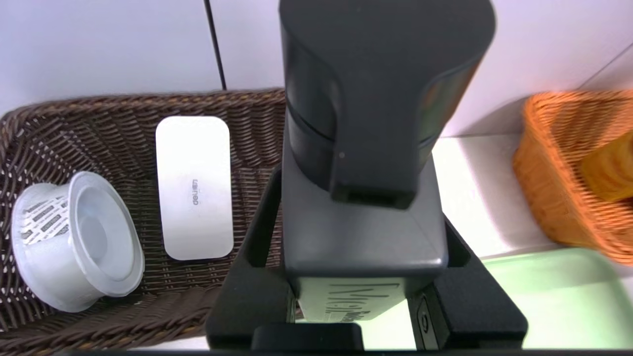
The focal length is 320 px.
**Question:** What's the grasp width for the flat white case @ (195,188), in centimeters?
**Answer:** approximately 6.1 cm

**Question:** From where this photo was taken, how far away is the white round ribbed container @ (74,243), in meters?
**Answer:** approximately 0.221 m

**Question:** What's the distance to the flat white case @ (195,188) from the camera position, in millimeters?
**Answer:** approximately 281 mm

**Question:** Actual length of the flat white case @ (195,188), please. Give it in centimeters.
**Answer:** approximately 13.1 cm

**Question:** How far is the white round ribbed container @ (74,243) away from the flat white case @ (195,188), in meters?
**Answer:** approximately 0.094 m

